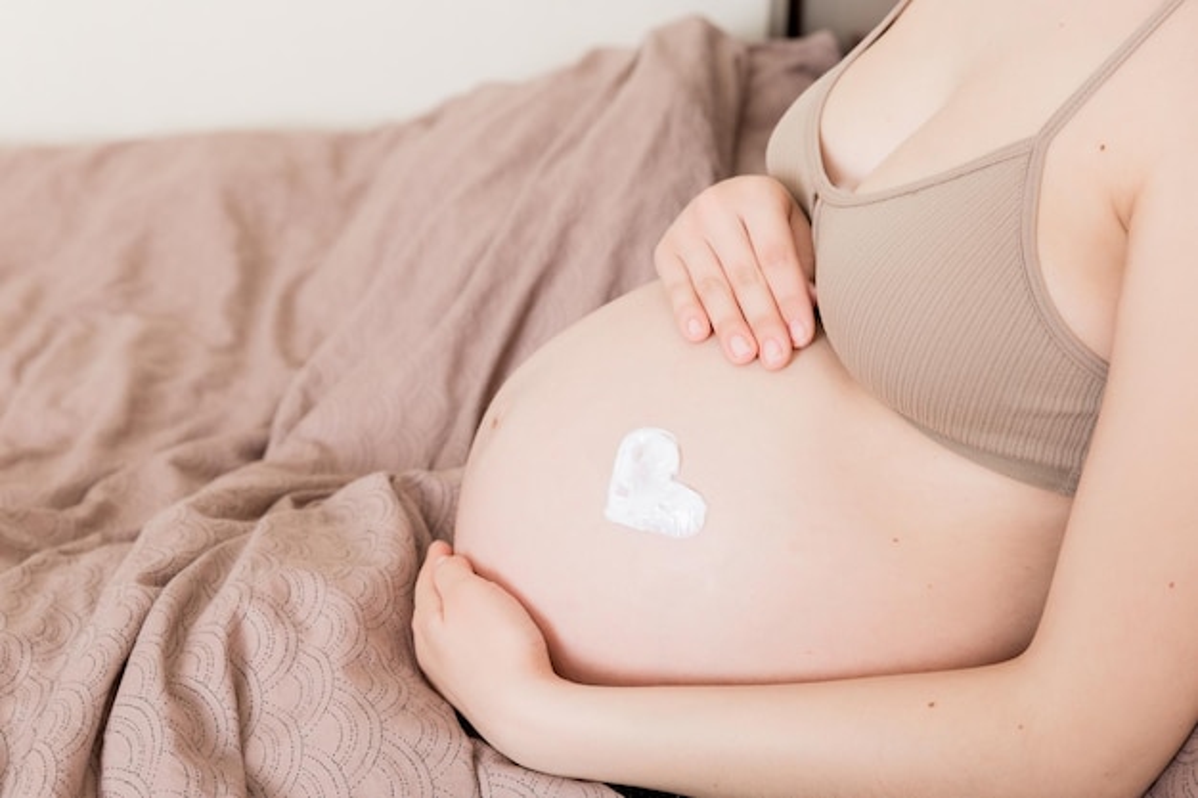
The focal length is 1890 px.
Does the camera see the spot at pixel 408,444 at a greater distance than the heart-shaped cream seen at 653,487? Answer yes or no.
Yes.
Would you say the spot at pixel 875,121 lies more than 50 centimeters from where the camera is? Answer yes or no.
Yes.
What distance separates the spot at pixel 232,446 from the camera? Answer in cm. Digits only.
134.9
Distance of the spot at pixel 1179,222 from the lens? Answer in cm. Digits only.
86.2
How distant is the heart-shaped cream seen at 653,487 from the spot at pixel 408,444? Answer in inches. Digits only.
13.4
